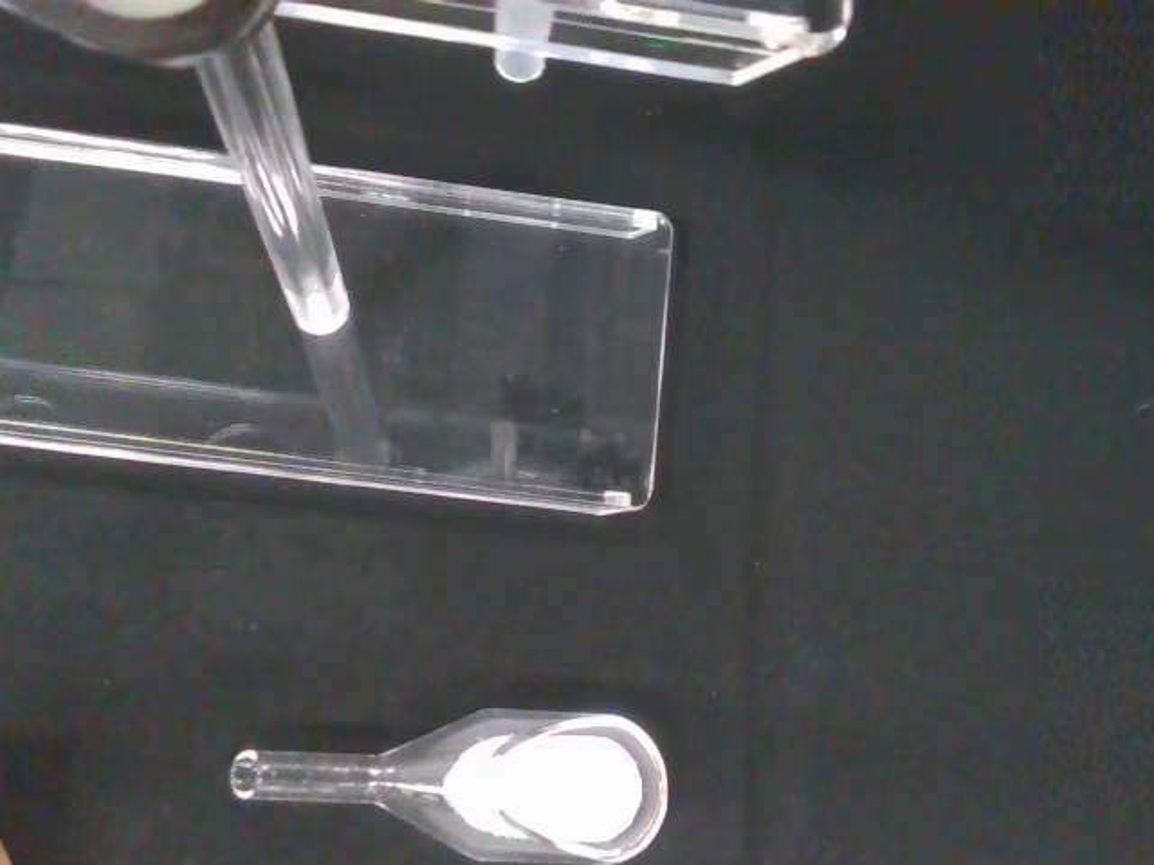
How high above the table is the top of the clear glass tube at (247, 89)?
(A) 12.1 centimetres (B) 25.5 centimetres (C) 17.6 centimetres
(A) 12.1 centimetres
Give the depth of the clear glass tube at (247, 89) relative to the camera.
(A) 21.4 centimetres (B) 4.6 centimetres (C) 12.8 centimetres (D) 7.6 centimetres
(A) 21.4 centimetres
